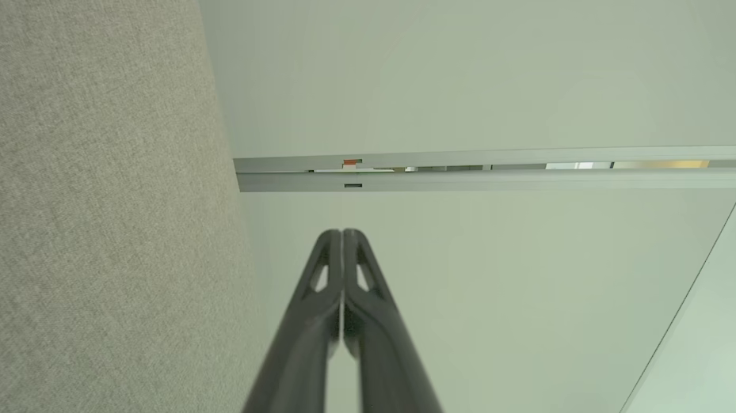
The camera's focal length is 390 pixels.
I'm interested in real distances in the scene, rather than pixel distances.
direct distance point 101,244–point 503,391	104.0 cm
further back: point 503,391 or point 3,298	point 503,391
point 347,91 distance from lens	64.9 cm
